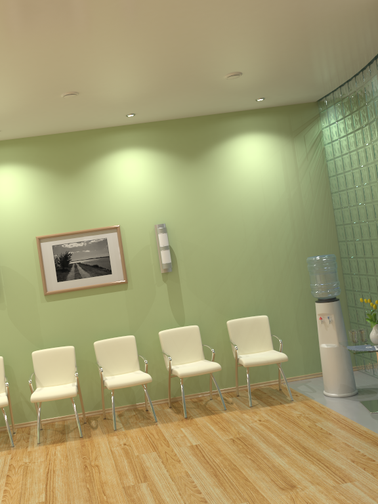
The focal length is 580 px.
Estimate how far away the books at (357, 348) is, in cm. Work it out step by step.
Edge pixels: (347, 349), (365, 348)
True size ≈ 16.7 cm
Size in the image = √((365 − 347)² + (349 − 348)²) = 18 px
Depth = focal length × true size / size in the image = 580 × 16.7 / 18 = 538.1 cm
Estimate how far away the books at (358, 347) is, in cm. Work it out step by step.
Edge pixels: (347, 348), (372, 347)
True size ≈ 24.5 cm
Size in the image = √((372 − 347)² + (348 − 347)²) = 25 px
Depth = focal length × true size / size in the image = 580 × 24.5 / 25 = 568.4 cm
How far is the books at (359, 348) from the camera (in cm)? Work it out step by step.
Edge pixels: (346, 347), (369, 347)
True size ≈ 21.5 cm
Size in the image = 369 − 346 = 23 px
Depth = focal length × true size / size in the image = 580 × 21.5 / 23 = 542.2 cm
